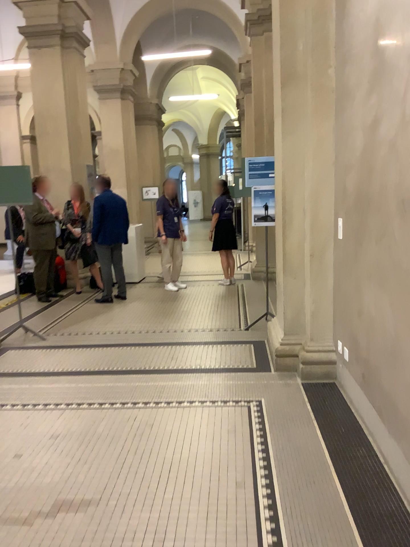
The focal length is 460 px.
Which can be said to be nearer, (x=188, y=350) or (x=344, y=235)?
(x=344, y=235)

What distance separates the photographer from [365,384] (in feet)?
8.82

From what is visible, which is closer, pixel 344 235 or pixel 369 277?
pixel 369 277

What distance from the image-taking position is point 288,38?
3404mm

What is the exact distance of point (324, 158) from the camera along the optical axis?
3.24 meters

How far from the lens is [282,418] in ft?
9.53

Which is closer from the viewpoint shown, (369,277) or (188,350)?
(369,277)

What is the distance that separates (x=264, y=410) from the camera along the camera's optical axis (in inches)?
119

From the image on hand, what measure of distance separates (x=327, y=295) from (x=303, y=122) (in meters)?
1.30

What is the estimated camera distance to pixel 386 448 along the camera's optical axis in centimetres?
235

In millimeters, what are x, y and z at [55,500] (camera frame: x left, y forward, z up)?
(713, 2191, -1114)

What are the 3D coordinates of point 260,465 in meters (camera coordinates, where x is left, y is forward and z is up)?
(-0.30, 2.39, -1.04)

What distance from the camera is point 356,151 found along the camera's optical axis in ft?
8.77

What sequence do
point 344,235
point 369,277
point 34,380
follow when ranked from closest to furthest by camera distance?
point 369,277 < point 344,235 < point 34,380

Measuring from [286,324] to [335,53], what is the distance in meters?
2.05

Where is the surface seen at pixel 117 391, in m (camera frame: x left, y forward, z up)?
(0.65, 3.43, -0.93)

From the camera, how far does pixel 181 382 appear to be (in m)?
3.57

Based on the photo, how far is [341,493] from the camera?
7.04 feet

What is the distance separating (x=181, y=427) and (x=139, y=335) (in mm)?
1916

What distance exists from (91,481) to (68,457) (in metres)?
0.30

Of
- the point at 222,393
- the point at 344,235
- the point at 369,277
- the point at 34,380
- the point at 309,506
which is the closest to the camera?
the point at 309,506

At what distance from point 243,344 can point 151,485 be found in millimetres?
2094

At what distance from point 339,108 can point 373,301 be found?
1.33 metres
